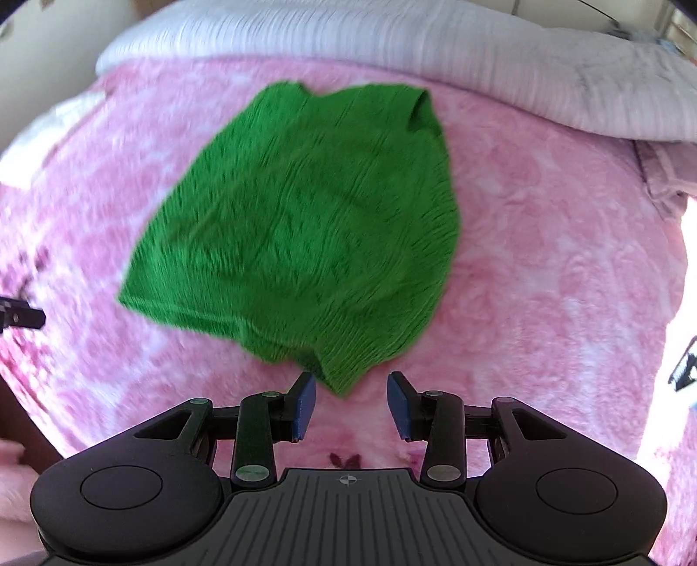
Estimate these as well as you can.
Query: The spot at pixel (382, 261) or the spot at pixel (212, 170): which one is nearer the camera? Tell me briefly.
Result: the spot at pixel (382, 261)
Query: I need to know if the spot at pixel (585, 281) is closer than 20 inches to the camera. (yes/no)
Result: yes
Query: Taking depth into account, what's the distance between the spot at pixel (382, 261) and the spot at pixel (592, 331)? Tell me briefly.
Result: Best guess: 10.6 inches.
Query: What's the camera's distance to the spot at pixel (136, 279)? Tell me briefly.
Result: 12.5 inches from the camera.
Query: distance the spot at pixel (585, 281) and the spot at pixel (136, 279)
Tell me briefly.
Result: Around 21.7 inches, point to point.
